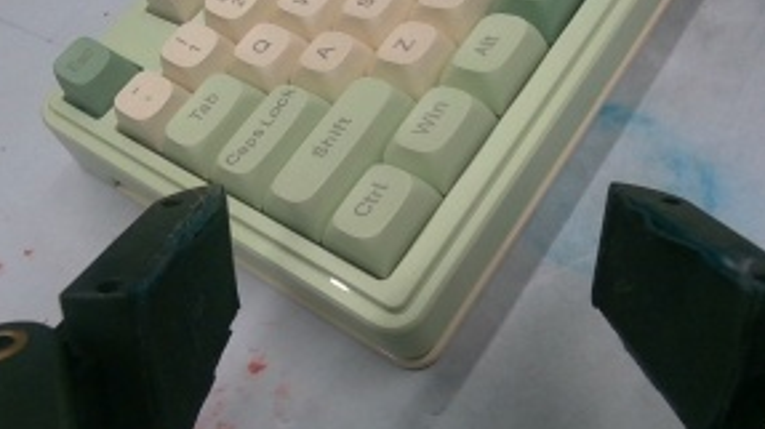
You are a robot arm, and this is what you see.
### How broad is the Ctrl key seen at (x=387, y=206)? Use a full sentence.
Measured across, the Ctrl key seen at (x=387, y=206) comes to 1.7 cm.

### I need the actual distance from the Ctrl key seen at (x=387, y=206) to the keyboard seen at (x=361, y=81), not the on-screen one. Use a full sentence.
The Ctrl key seen at (x=387, y=206) and the keyboard seen at (x=361, y=81) sit about 3.7 cm from each other.

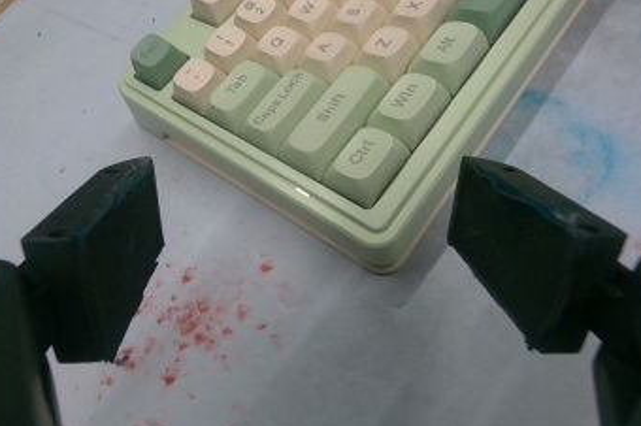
### I need the actual distance from the Ctrl key seen at (x=372, y=157) to the keyboard seen at (x=327, y=87), not the on-screen one. Use a full sentence.
The Ctrl key seen at (x=372, y=157) and the keyboard seen at (x=327, y=87) sit about 3.7 cm from each other.

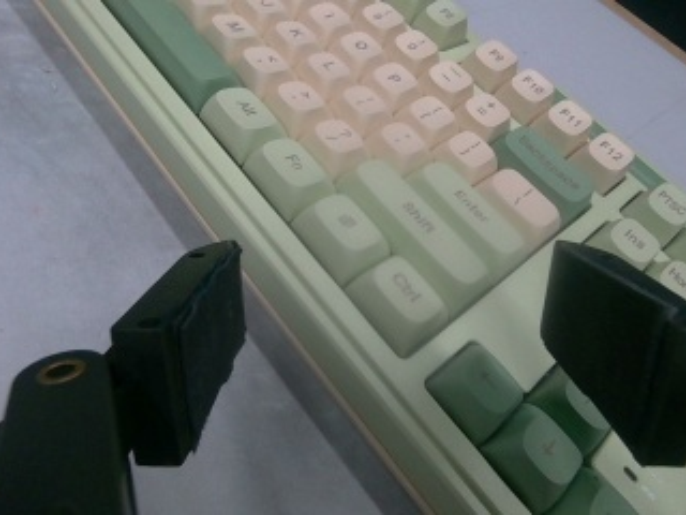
### I need the actual distance from the keyboard seen at (x=365, y=144) to the long green spacebar seen at (x=196, y=69), not the on-screen one. Use a full sentence.
The keyboard seen at (x=365, y=144) and the long green spacebar seen at (x=196, y=69) sit about 5.6 cm from each other.

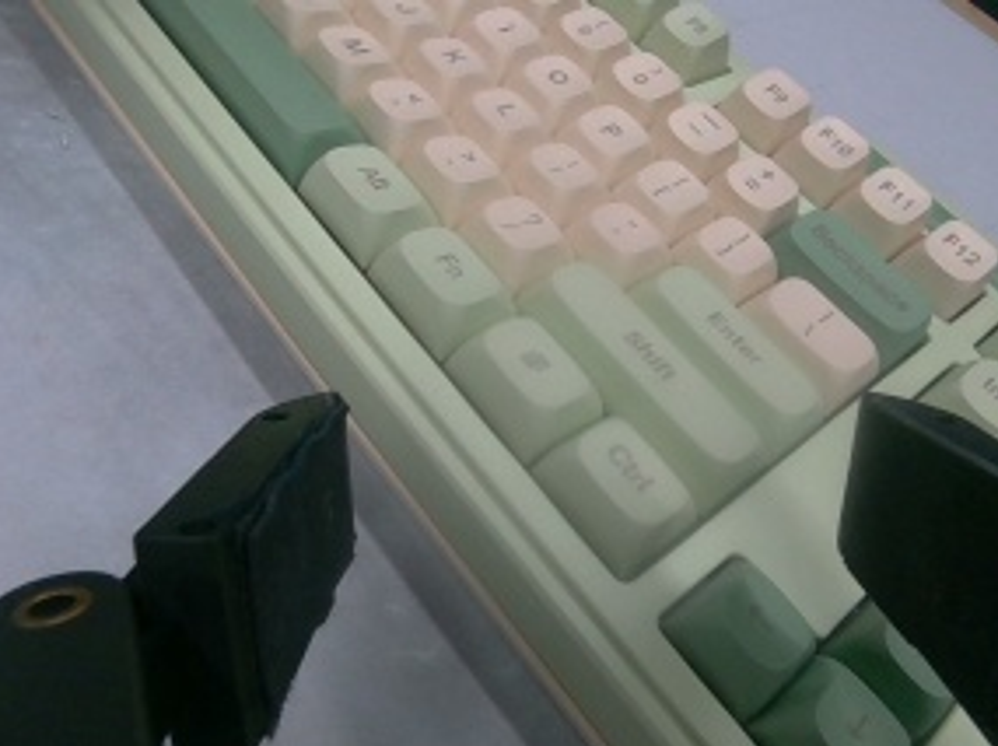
### I need the actual distance from the Ctrl key seen at (x=604, y=474) to the keyboard seen at (x=597, y=260), not the on-screen one. Use a full sentence.
The Ctrl key seen at (x=604, y=474) and the keyboard seen at (x=597, y=260) sit about 4.8 cm from each other.

